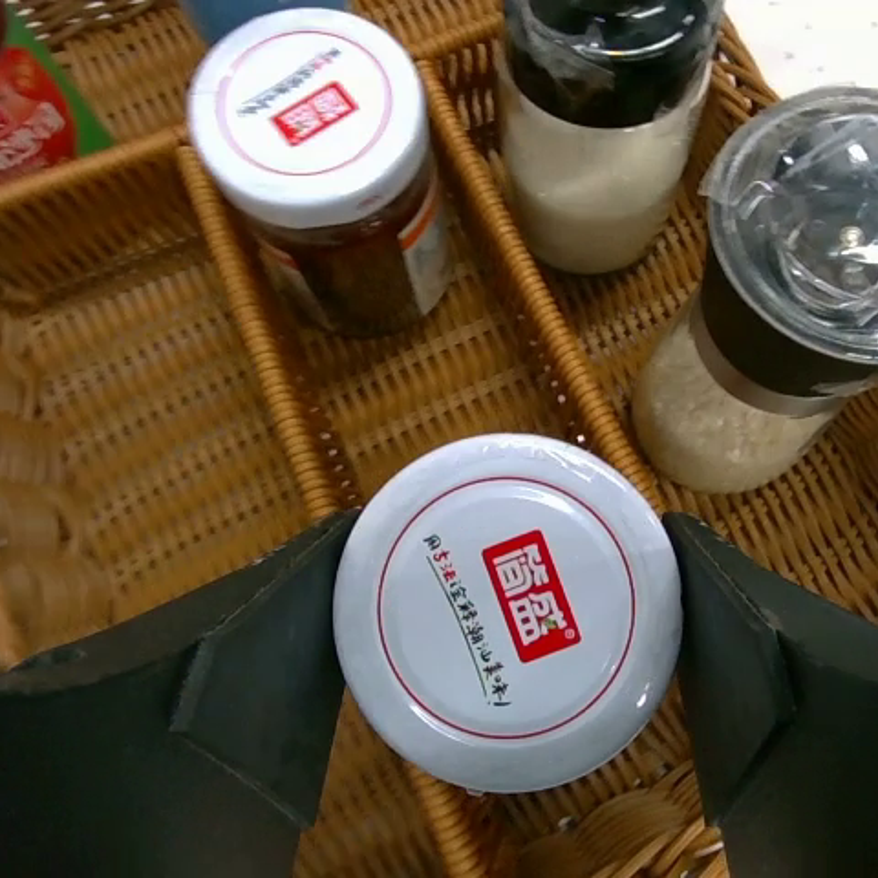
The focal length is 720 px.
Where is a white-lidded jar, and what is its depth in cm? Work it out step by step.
Pixel: (507, 613)
Edges: (508, 436), (508, 791)
Size in the image = 791 - 436 = 355 px
True size: about 5.6 cm
Distance from the camera = focal length * true size / size in the image = 720 * 5.6 / 355 = 11.4 cm
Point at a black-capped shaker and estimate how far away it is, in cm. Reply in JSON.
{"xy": [604, 110], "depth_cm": 19.0}
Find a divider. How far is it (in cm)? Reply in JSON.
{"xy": [549, 348], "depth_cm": 22.2}
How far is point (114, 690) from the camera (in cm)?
6.3
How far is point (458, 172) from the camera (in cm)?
23.8
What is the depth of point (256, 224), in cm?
19.3
